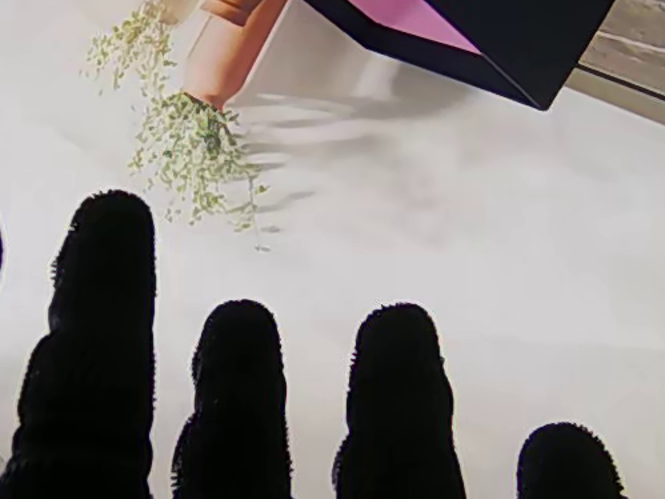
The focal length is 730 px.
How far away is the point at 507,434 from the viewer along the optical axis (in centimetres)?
59.9

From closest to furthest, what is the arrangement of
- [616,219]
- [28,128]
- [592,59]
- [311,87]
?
[592,59] → [616,219] → [311,87] → [28,128]

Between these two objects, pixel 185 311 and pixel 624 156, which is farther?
pixel 185 311

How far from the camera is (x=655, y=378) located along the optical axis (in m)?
0.567

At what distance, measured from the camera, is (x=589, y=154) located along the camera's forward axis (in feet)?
1.989

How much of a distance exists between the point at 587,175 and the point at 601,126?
0.128ft

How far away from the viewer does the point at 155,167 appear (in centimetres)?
77.1

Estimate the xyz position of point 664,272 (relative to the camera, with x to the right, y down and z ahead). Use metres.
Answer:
(0.230, 0.016, 0.575)

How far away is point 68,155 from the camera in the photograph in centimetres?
82.4

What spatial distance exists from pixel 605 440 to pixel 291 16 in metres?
0.459

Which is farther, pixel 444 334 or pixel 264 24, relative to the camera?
pixel 264 24

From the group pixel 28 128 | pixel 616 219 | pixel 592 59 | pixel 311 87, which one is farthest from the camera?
pixel 28 128

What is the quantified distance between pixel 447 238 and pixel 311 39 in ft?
0.770

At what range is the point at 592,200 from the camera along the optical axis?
602 mm

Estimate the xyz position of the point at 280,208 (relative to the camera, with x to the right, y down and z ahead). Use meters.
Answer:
(-0.052, -0.039, 0.708)

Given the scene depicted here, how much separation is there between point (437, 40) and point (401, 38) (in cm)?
2.4

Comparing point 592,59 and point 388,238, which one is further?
point 388,238

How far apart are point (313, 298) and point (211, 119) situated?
0.219m

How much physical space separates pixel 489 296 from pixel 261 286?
20.9 cm

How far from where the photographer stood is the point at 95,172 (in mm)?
804

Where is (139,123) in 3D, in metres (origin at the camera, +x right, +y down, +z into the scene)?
(-0.216, -0.141, 0.786)

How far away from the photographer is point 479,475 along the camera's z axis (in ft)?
1.965

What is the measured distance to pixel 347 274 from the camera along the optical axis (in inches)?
26.51
